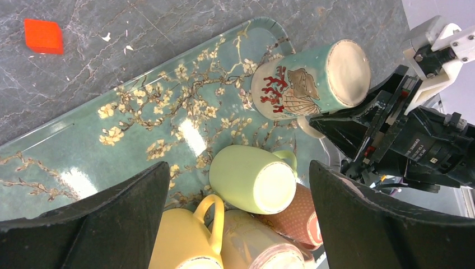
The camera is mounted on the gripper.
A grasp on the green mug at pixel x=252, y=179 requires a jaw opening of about 7 cm.
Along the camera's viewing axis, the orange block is 23 cm out.
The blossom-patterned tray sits 31 cm from the camera.
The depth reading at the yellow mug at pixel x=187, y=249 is 23 cm.
